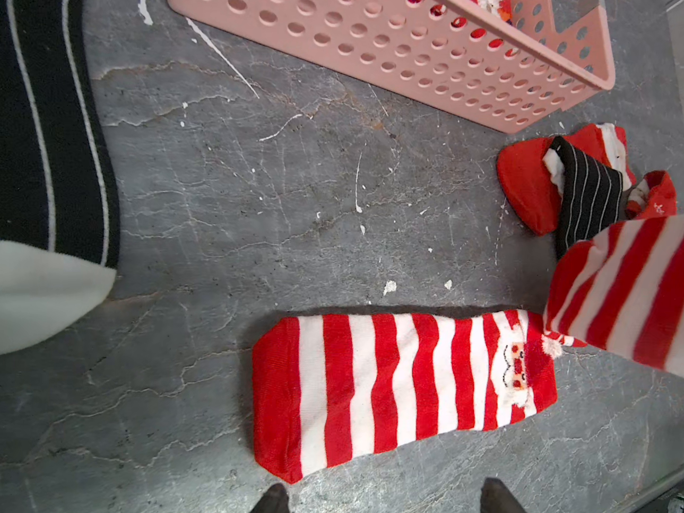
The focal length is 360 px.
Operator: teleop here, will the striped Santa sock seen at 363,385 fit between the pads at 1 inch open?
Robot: no
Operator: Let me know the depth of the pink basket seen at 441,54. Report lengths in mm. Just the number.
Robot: 215
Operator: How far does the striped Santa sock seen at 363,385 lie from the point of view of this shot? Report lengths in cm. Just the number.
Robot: 20.4
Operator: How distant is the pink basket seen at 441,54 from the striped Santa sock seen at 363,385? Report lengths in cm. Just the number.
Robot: 19.1
